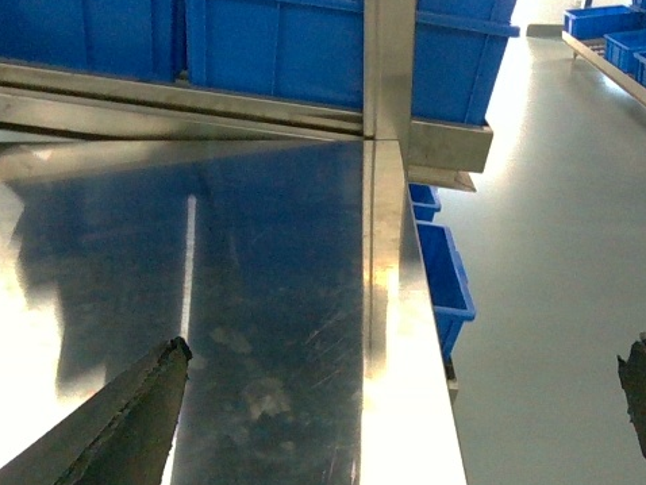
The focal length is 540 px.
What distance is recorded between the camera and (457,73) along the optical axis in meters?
0.784

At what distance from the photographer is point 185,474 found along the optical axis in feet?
1.045

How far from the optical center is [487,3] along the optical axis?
72.6 cm

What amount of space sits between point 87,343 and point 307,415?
0.183 meters

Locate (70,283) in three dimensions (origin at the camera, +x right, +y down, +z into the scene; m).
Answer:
(-0.220, 0.035, 0.488)

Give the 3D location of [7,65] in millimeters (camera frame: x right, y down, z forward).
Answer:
(-450, -254, 791)

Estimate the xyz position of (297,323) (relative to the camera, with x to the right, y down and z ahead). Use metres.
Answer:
(-0.019, 0.064, 0.432)

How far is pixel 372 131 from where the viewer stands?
75.0 centimetres

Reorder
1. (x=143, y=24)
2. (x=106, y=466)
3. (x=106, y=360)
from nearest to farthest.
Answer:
1. (x=106, y=466)
2. (x=106, y=360)
3. (x=143, y=24)

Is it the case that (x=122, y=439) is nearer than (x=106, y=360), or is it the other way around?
(x=122, y=439)

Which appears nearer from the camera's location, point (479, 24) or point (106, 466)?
point (106, 466)

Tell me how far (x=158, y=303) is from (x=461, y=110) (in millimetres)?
557

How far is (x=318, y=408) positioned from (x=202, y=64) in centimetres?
60.6

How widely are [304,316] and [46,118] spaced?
562mm

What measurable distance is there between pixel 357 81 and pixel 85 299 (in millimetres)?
503

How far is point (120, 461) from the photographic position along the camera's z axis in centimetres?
8.3

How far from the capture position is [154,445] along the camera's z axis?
3.67 inches

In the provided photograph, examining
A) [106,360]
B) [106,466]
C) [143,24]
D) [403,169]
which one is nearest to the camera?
[106,466]

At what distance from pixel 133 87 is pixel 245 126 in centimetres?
17.1

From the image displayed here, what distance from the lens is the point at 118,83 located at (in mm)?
791

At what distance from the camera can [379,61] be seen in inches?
27.42

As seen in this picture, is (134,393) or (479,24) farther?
(479,24)

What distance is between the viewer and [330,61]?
2.570 feet
